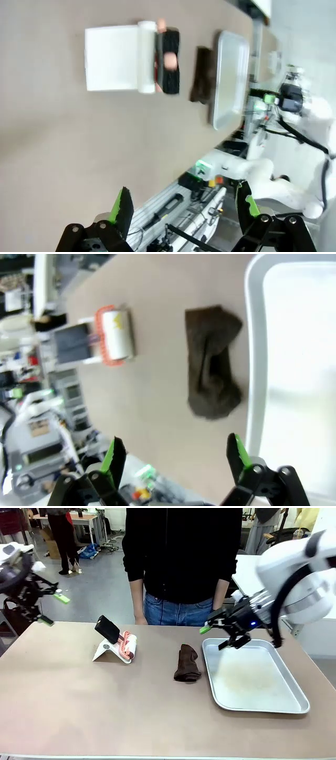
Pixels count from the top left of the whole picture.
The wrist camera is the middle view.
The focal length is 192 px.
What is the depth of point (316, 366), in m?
0.178
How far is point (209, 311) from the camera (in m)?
0.250
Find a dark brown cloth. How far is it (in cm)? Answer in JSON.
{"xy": [213, 381], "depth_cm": 26.0}
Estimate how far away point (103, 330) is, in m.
0.388
